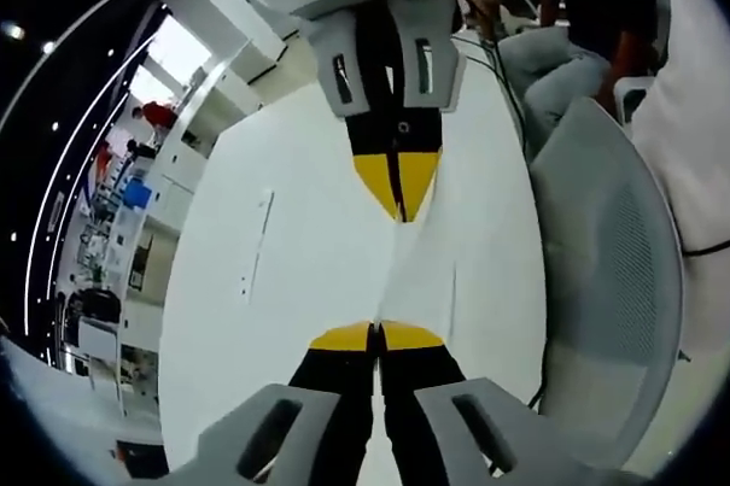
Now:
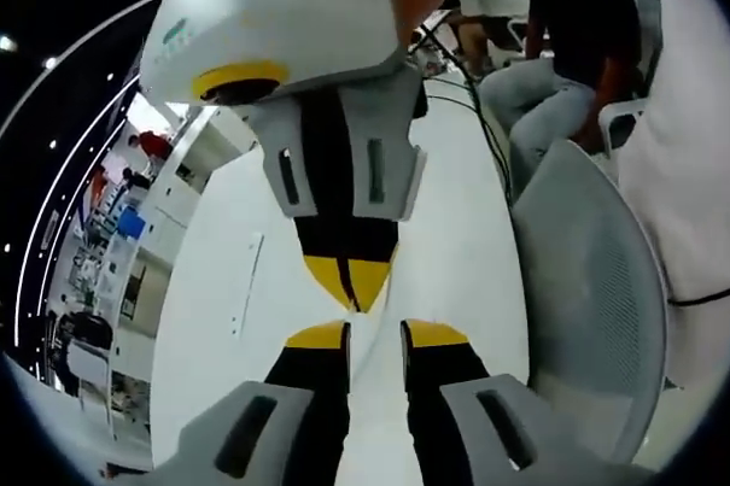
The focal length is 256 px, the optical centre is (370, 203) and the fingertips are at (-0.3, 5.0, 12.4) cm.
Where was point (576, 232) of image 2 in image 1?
[596, 189]
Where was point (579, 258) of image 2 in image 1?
[597, 215]
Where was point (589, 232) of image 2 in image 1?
[609, 189]
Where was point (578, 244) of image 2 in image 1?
[596, 199]
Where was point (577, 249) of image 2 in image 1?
[595, 204]
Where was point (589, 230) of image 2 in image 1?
[609, 188]
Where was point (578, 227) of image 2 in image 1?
[598, 184]
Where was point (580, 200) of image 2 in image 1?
[601, 157]
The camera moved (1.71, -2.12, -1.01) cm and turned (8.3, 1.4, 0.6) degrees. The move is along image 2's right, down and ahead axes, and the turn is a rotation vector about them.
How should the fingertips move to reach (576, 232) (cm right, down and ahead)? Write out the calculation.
Match in image 1: (596, 189)
Lens distortion: too large to triangulate
Estimated depth ≈ 22.9 cm
Right of the camera ≈ 24.4 cm
Down from the camera ≈ 3.5 cm
Offset = (right, down, depth) − fingertips = (24.4, 3.5, 22.9) − (-0.3, 5.0, 12.4) = (24.7, -1.5, 10.5) cm
Between the fingers? no
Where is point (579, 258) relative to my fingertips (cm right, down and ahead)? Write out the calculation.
Match in image 1: (597, 215)
Lens distortion: too large to triangulate
Estimated depth ≈ 22.1 cm
Right of the camera ≈ 24.7 cm
Down from the camera ≈ 6.6 cm
Offset = (right, down, depth) − fingertips = (24.7, 6.6, 22.1) − (-0.3, 5.0, 12.4) = (25.0, 1.6, 9.7) cm
Between the fingers? no
